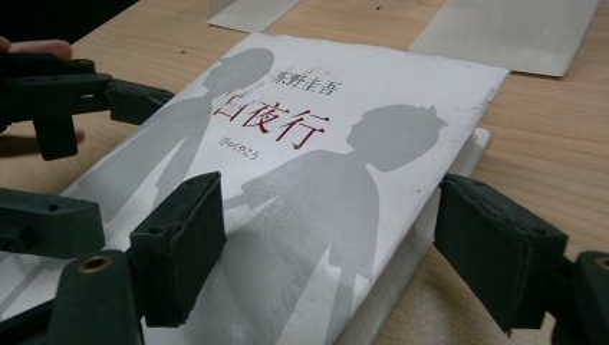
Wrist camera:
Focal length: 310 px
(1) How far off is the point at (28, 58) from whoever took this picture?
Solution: About 16.9 centimeters.
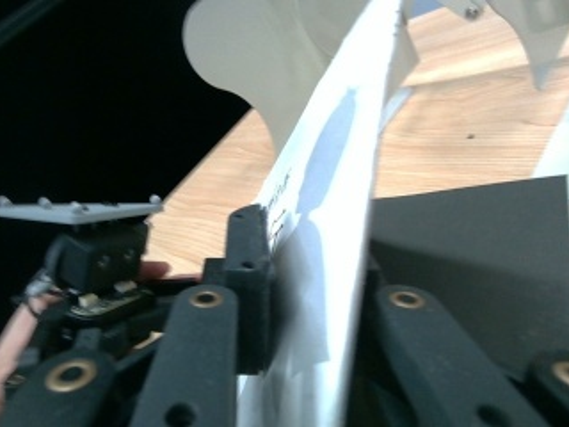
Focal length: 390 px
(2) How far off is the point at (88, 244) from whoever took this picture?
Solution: About 20.3 centimeters.
